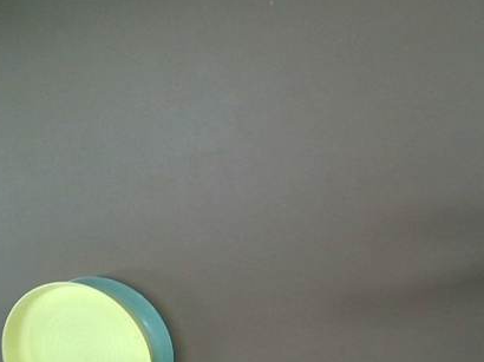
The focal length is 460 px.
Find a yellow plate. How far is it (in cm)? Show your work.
Pixel: (73, 354)
Edge pixels: (2, 355), (150, 355)
Apparent size = 150 − 2 = 148 px
Physical size ≈ 17.9 cm
Distance = focal length × physical size ÷ apparent size = 460 × 17.9 ÷ 148 = 55.6 cm
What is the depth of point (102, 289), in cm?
50.7
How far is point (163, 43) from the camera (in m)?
0.47
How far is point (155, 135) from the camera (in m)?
0.49
